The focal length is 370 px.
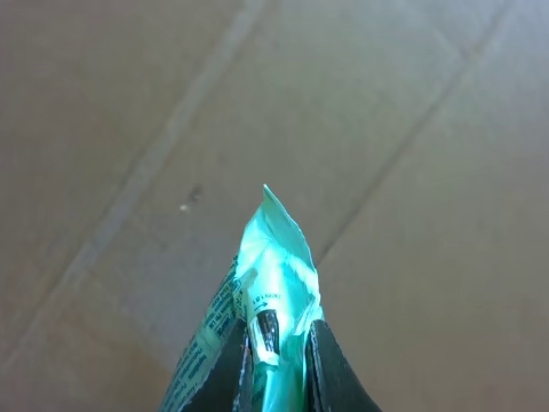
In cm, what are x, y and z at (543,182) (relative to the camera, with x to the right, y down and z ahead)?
(19.3, -1.7, 26.0)

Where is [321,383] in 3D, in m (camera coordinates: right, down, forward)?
(0.008, 0.030, 0.063)

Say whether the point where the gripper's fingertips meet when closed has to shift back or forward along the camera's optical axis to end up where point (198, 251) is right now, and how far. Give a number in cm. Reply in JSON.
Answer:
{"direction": "forward", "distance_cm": 17.1}

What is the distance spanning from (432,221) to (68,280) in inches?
10.43

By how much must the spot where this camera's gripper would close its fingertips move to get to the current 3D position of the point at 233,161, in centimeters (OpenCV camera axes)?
(-3.0, -6.5, 16.6)

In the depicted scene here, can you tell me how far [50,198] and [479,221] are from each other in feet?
1.00

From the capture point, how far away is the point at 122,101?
258mm

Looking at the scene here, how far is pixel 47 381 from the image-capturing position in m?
0.27

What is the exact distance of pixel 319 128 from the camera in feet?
0.85

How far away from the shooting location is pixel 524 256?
264mm

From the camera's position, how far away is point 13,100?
0.26 m

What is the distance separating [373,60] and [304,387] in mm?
232

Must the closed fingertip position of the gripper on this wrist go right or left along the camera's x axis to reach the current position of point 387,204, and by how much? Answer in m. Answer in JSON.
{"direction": "right", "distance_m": 0.079}

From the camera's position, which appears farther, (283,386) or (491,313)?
(491,313)

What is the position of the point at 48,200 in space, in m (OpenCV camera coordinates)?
(-0.160, -0.004, 0.264)

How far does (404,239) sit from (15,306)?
0.933ft

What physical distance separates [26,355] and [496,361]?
1.129 ft

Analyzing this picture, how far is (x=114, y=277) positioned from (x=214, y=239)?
0.08 meters

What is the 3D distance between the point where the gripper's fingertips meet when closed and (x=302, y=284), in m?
0.02

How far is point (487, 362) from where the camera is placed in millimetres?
269

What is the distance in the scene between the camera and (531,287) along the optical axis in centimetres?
26.5

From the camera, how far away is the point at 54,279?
268mm

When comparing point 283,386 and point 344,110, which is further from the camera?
point 344,110

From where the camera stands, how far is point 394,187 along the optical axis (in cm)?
26.1
